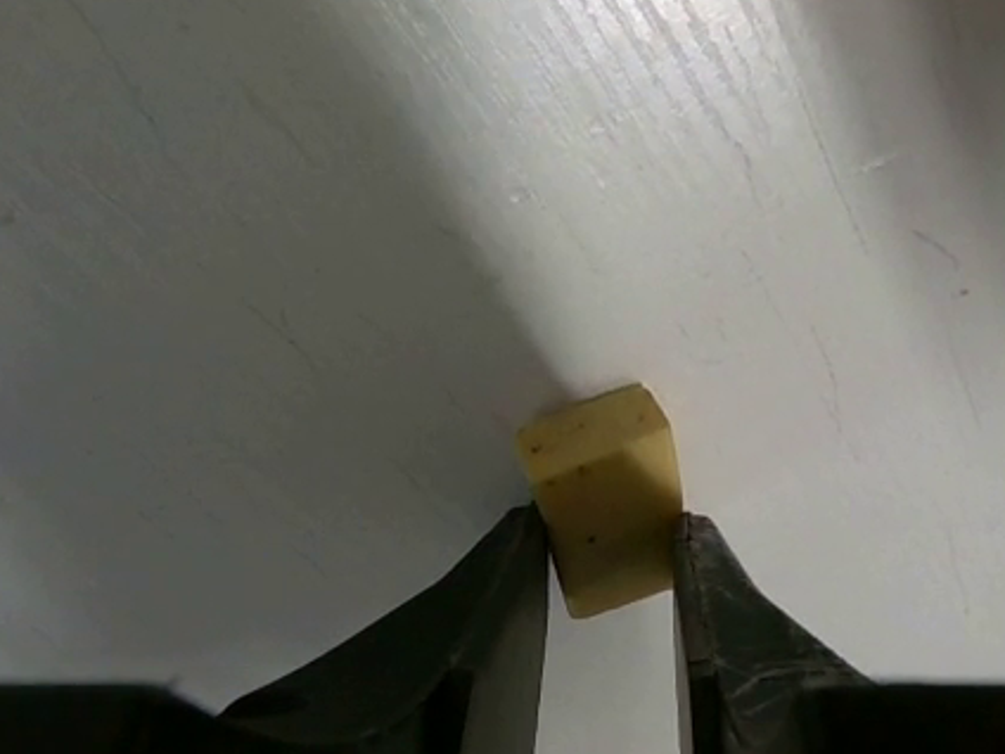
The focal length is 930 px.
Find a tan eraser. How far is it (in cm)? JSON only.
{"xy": [600, 456], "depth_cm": 13.2}
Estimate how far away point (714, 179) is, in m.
0.127
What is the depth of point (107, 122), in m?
0.103
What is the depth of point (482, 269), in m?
0.125
